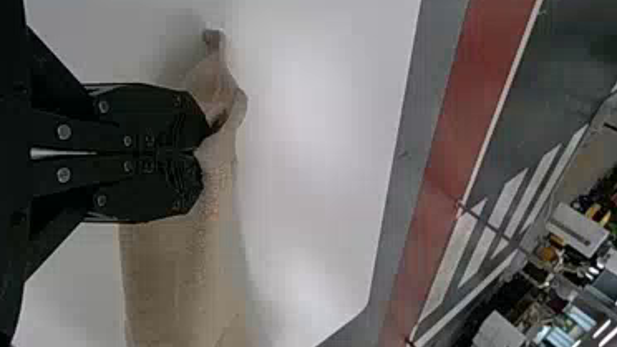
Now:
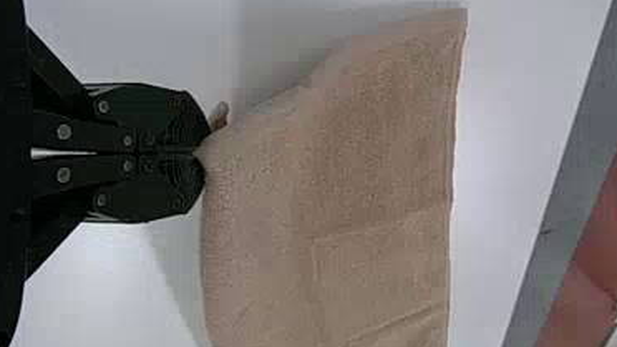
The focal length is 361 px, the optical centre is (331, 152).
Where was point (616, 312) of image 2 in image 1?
[456, 210]
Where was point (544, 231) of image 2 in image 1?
[400, 155]
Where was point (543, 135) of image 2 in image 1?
[394, 54]
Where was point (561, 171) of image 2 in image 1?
[411, 101]
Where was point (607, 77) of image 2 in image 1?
[437, 19]
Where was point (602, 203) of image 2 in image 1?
[442, 125]
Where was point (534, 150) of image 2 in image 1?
[390, 65]
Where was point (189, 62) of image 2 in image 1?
out of view
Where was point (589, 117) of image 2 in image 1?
[427, 53]
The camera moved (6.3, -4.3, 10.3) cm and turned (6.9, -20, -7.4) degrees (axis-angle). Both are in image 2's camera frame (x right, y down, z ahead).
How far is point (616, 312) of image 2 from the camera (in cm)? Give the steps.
Match in image 1: (456, 210)
Lens distortion: small
With the camera's turn undone = (456, 210) rotated by (-6.9, 20, 7.4) degrees = (617, 303)
Shift in y = 303 - 312 = -9 px, too small to triangulate
Depth by eye ≈ 286.4 cm
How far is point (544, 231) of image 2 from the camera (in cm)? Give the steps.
Match in image 1: (400, 155)
Lens distortion: small
With the camera's turn undone = (400, 155) rotated by (-6.9, 20, 7.4) degrees = (543, 222)
Shift in y = 222 - 231 = -9 px, too small to triangulate
Depth by eye ≈ 196.1 cm
